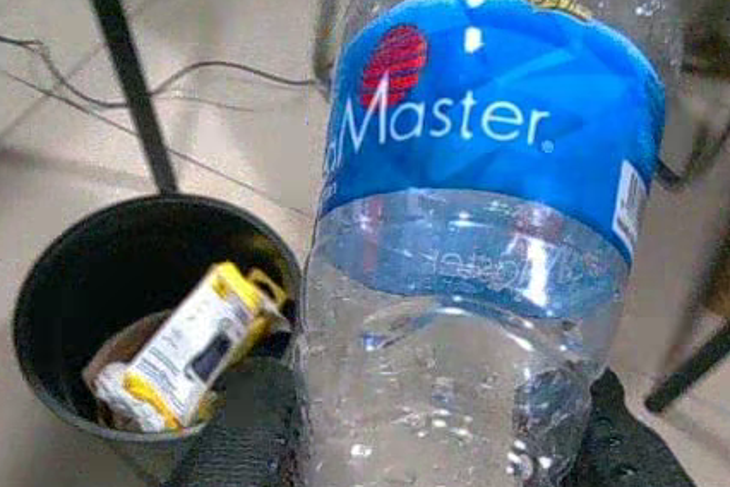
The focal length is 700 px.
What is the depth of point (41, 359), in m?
0.622
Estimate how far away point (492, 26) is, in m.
0.081
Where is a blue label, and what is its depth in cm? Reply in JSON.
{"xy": [492, 131], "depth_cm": 7.9}
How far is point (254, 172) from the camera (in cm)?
100.1
